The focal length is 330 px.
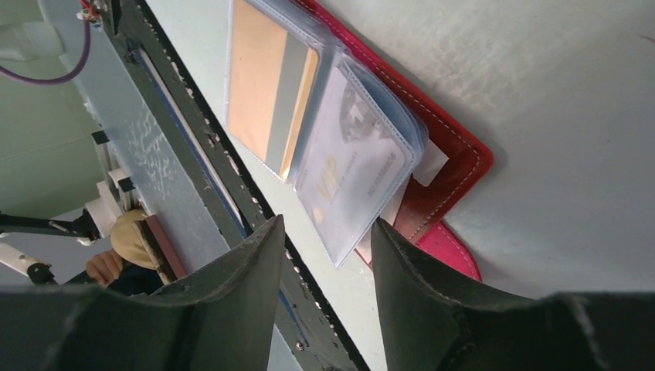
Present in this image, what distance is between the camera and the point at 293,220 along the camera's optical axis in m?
0.246

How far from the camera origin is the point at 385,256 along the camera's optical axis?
0.108m

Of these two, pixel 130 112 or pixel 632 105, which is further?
pixel 130 112

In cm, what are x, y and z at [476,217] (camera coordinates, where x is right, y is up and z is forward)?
(5.8, -1.3, 13.1)

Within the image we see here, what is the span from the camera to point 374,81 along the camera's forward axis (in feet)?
0.431

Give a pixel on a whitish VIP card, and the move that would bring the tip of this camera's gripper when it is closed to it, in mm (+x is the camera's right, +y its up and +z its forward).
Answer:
(355,154), offset (12, 30, -6)

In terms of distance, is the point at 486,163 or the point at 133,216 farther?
the point at 133,216

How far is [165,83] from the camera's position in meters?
0.331

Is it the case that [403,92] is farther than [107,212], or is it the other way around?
[107,212]

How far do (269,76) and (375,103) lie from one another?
0.063 metres

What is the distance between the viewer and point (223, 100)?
0.827 ft

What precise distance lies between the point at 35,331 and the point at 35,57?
90.5 cm

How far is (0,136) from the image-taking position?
4.084 ft

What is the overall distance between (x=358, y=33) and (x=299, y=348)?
300mm

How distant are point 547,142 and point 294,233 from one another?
186mm

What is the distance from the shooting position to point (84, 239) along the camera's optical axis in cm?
92.3

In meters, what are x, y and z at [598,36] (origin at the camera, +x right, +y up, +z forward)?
(0.068, 0.038, 0.084)

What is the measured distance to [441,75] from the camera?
0.119 meters
